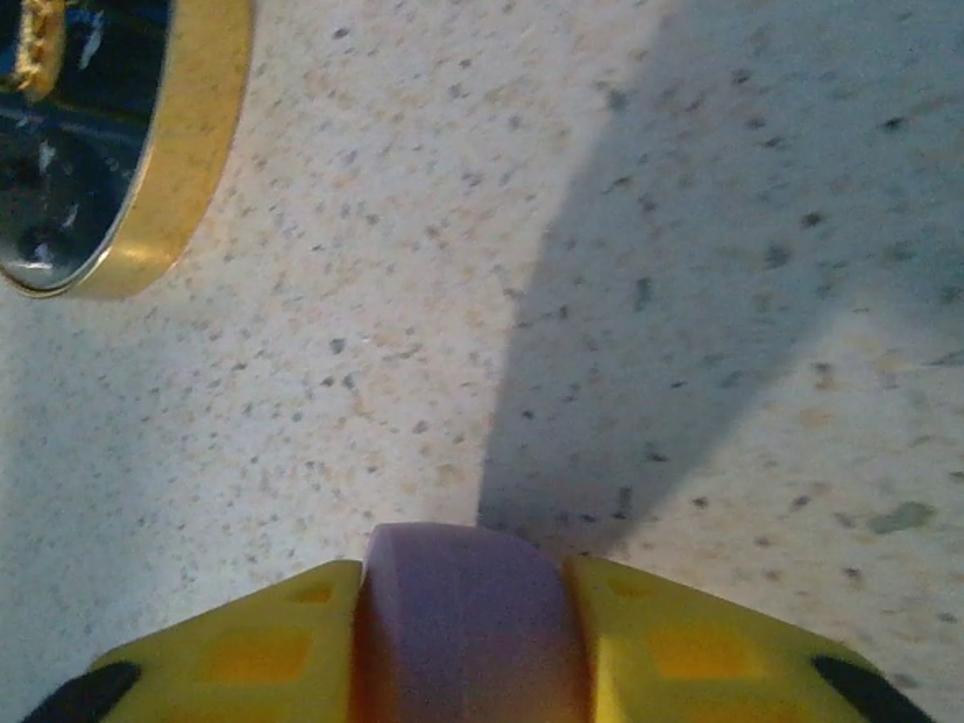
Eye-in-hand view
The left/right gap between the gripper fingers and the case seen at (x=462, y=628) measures 0.1 centimetres left.
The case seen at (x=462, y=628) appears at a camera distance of 7.7 centimetres.
